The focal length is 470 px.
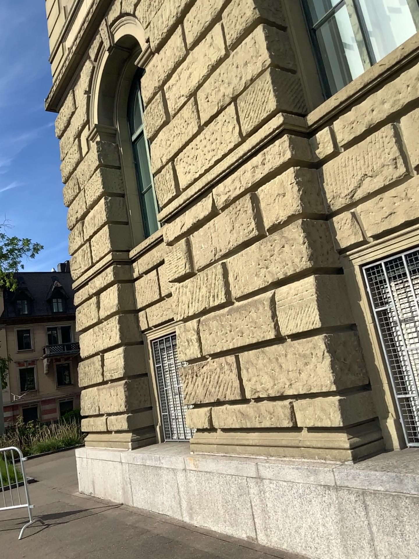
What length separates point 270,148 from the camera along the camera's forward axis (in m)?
4.54

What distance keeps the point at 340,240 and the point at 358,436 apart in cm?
164

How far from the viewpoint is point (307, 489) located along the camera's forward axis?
3.77 m

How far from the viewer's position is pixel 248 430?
14.9 feet

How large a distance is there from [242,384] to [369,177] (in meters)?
2.28

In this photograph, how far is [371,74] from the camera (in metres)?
3.82

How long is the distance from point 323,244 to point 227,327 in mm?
1389

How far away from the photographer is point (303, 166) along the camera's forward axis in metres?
4.29

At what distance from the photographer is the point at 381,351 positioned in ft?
12.8

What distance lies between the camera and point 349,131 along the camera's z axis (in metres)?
4.02

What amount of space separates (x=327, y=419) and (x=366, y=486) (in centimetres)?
59

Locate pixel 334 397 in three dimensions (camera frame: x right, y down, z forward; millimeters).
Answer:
(1019, 1007, 3785)

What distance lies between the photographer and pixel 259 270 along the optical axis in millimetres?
4465

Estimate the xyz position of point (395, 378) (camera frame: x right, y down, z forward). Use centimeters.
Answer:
(154, 86, 384)

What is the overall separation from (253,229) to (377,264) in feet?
4.12

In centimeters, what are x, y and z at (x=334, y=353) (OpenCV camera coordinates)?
(104, 67, 386)

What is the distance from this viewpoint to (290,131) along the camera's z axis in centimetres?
436
